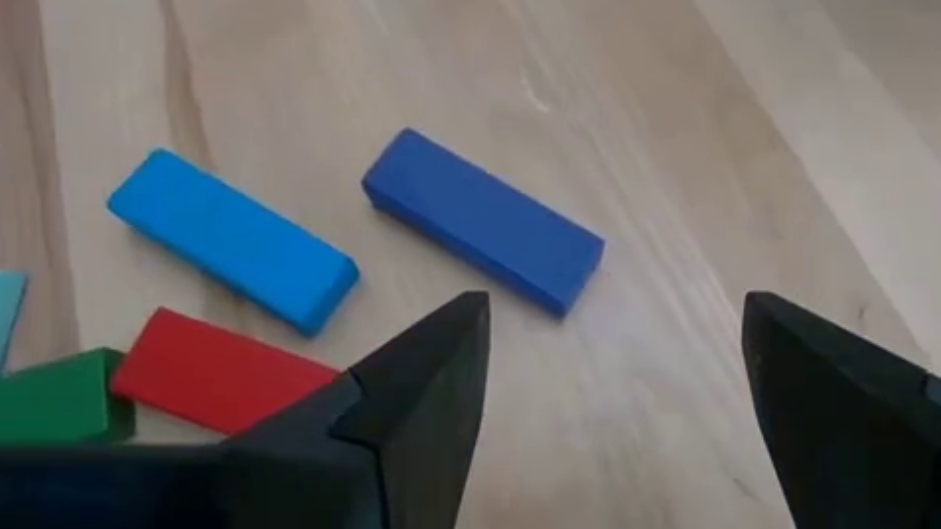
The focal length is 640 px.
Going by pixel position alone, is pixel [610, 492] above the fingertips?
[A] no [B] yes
A
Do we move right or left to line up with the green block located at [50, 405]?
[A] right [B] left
B
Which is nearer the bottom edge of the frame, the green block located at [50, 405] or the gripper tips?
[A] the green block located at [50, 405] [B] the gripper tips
A
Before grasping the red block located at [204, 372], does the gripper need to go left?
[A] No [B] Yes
B
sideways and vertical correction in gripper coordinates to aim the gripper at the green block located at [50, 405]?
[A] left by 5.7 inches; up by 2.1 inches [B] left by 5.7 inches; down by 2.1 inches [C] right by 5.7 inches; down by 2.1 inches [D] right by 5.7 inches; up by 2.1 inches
B
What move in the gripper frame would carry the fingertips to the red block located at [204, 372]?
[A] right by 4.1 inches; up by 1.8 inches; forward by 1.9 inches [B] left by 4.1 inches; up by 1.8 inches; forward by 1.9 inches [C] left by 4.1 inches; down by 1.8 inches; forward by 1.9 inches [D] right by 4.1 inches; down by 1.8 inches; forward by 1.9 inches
C
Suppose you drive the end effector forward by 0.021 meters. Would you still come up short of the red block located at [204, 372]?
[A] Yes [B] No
A
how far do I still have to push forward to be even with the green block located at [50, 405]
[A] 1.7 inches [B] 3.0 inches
A
